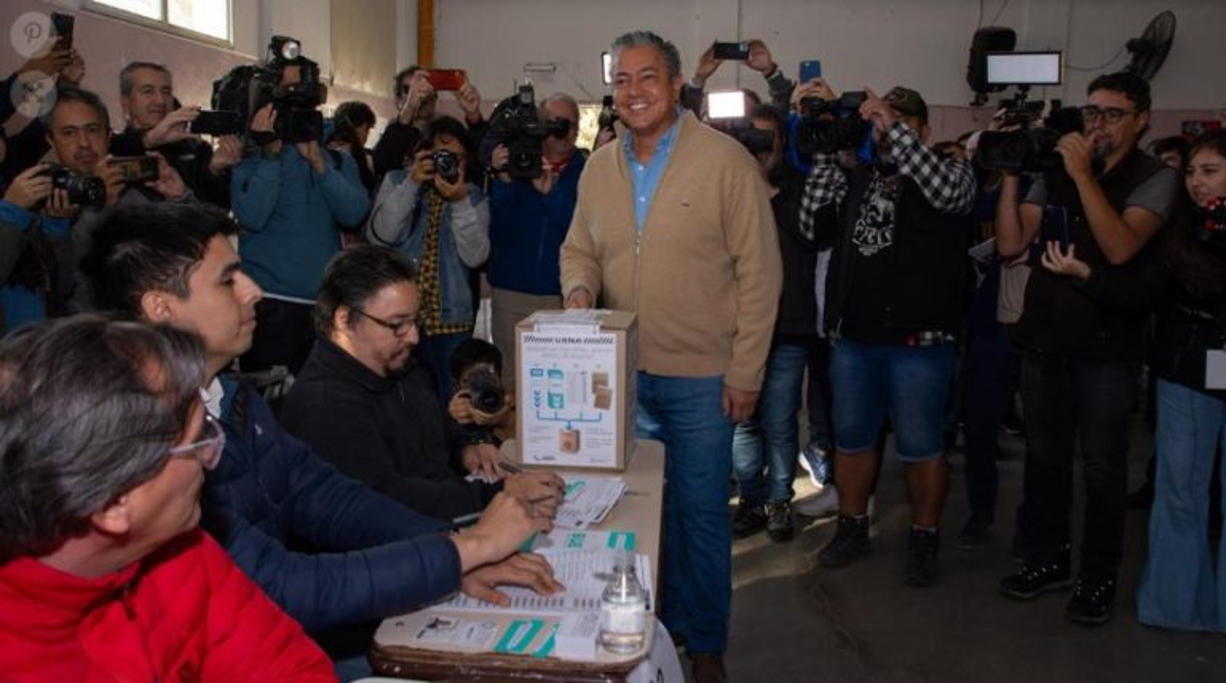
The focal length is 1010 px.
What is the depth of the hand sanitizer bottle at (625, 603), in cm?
147.7
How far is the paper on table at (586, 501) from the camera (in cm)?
207.4
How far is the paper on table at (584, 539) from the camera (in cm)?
184.7
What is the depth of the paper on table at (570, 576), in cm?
165.2
